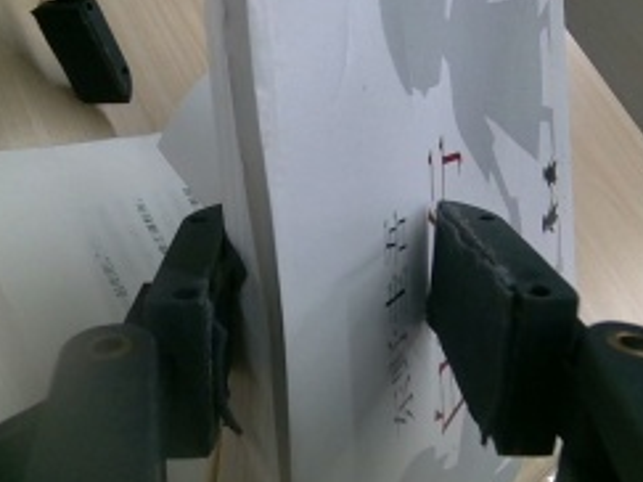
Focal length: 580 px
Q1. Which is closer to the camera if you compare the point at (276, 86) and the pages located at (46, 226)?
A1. That's the point at (276, 86).

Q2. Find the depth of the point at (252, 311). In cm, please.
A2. That's 8.4 cm.

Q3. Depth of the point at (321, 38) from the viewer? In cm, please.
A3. I'd estimate 8.1 cm.

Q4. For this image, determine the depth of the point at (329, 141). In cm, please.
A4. The camera is 8.2 cm from the point at (329, 141).

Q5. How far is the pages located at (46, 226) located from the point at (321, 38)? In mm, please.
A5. Best guess: 145 mm.

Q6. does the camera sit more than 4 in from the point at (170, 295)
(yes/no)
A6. No

